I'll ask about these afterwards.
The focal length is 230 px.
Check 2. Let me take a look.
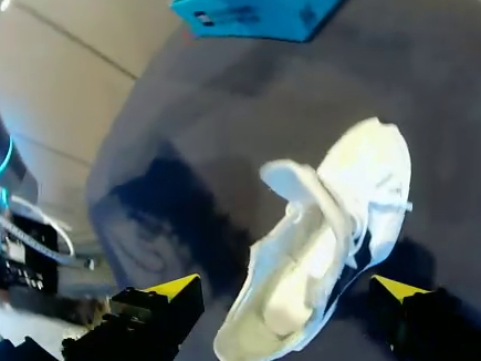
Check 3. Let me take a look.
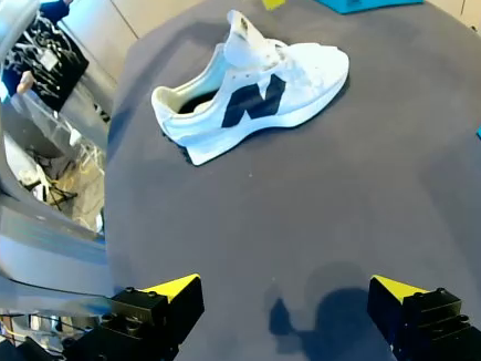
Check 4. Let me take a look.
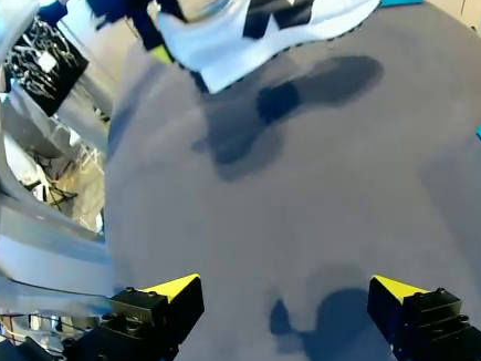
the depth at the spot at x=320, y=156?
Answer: ~11.3 inches.
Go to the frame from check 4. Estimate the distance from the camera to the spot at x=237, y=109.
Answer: ~14.8 inches.
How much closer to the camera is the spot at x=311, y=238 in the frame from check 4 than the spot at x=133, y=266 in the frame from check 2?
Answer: 7.6 inches.
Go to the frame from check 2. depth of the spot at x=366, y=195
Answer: ~6.3 inches.
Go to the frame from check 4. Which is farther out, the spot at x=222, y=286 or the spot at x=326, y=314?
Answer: The spot at x=222, y=286.
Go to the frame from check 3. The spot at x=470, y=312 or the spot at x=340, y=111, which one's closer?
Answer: The spot at x=470, y=312.
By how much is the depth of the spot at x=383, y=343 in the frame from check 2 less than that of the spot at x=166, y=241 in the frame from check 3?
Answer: 5.8 inches.
